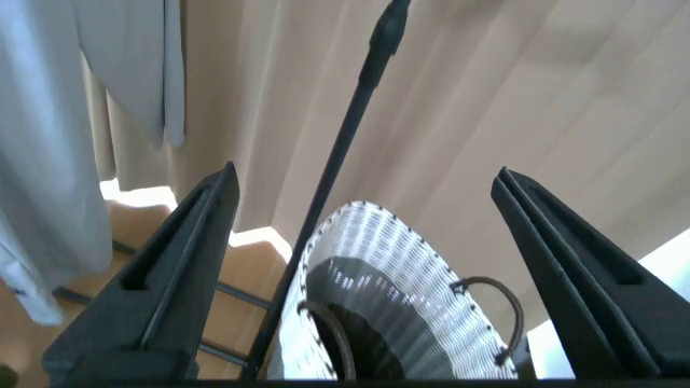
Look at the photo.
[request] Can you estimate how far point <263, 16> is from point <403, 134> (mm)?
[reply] Close to 349 mm.
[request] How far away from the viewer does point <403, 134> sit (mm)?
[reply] 734 mm.
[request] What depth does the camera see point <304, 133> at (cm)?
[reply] I'd say 76.2 cm.
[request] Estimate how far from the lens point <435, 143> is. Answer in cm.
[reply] It's roughly 74.3 cm from the lens.
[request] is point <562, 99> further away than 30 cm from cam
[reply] yes
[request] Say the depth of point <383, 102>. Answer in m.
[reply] Approximately 0.691 m.
